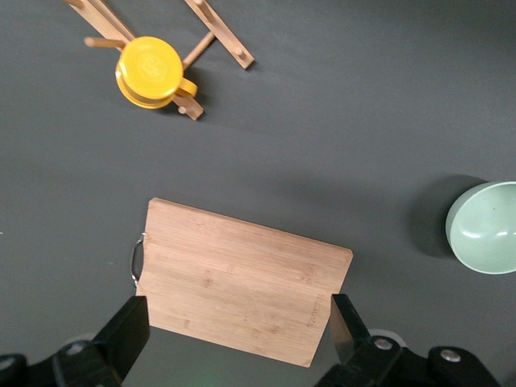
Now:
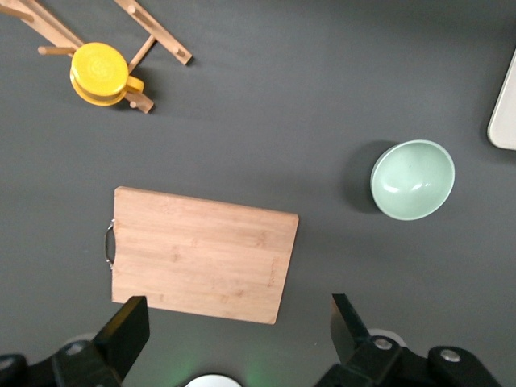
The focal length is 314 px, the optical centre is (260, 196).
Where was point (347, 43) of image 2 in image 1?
[438, 57]
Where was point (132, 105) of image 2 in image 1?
[181, 110]
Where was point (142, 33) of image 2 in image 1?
[200, 29]
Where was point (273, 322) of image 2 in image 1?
[308, 365]
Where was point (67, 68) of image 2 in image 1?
[113, 63]
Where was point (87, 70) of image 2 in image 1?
[137, 68]
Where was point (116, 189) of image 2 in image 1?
[151, 201]
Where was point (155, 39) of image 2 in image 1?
[214, 37]
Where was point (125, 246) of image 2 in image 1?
[153, 263]
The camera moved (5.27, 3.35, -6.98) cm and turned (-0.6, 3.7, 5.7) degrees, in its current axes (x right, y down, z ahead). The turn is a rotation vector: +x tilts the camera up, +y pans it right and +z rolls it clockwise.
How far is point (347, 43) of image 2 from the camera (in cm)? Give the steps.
Same point in image 1: (438, 57)
Lens distortion: small
With the camera's turn undone = (438, 57) rotated by (0.6, -3.7, -5.7) degrees = (399, 42)
Shift in x = 399 - 347 = 52 px
Pixels from centre = 399 - 260 = 139 px
Depth = (focal length · move right - pixels from centre · move ahead) / shift = (314 · 5.27 - 139 · (-6.98)) / 52 = (1654.78 - (-970.22)) / 52 = 2625 / 52 = 50.5 cm
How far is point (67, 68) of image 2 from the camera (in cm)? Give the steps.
Same point in image 1: (113, 63)
Lens distortion: small
With the camera's turn undone = (113, 63) rotated by (0.6, -3.7, -5.7) degrees = (73, 71)
Shift in x = 73 - 67 = 6 px, too small to triangulate
Depth by eye ≈ 50.2 cm
